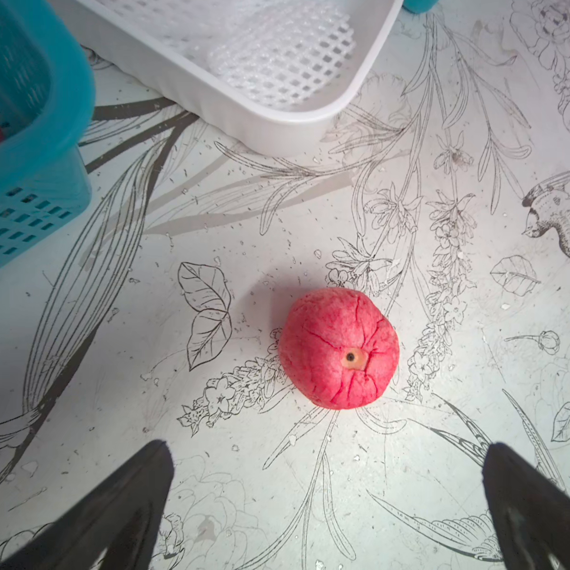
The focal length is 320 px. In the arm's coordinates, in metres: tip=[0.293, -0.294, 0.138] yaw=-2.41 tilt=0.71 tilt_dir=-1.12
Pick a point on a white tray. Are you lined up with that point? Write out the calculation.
White tray: pixel (279, 133)
Spot straight below the gripper: (286, 399)
Gap right in the picture ≈ -0.014 m
Gap up in the picture ≈ 0.148 m
Picture right, in the arm's axes = (cos(yaw), sin(yaw)) = (cos(-2.41), sin(-2.41)) = (-0.744, -0.668)
Picture up, in the arm's axes = (-sin(yaw), cos(yaw)) = (0.668, -0.744)
Move = gap right × picture right + gap up × picture up = -0.014 × (-0.744, -0.668) + 0.148 × (0.668, -0.744) = (0.109, -0.101) m
Target = tip + move = (0.293, -0.294) + (0.109, -0.101) = (0.402, -0.395) m
Length of the move = √(0.109² + (-0.101)²) = 0.149 m
Lined up (within 0.02 m)? 0.149 ≥ 0.02, so no
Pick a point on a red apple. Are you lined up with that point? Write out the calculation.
Red apple: pixel (339, 339)
Spot straight below the gripper: (286, 399)
Gap right in the picture ≈ 0.020 m
Gap up in the picture ≈ 0.036 m
Picture right, in the arm's axes = (cos(yaw), sin(yaw)) = (cos(-2.41), sin(-2.41)) = (-0.744, -0.668)
Picture up, in the arm's axes = (-sin(yaw), cos(yaw)) = (0.668, -0.744)
Move = gap right × picture right + gap up × picture up = 0.020 × (-0.744, -0.668) + 0.036 × (0.668, -0.744) = (0.009, -0.040) m
Target = tip + move = (0.293, -0.294) + (0.009, -0.040) = (0.302, -0.334) m
Length of the move = √(0.009² + (-0.040)²) = 0.041 m
Lined up (within 0.02 m)? 0.041 ≥ 0.02, so no
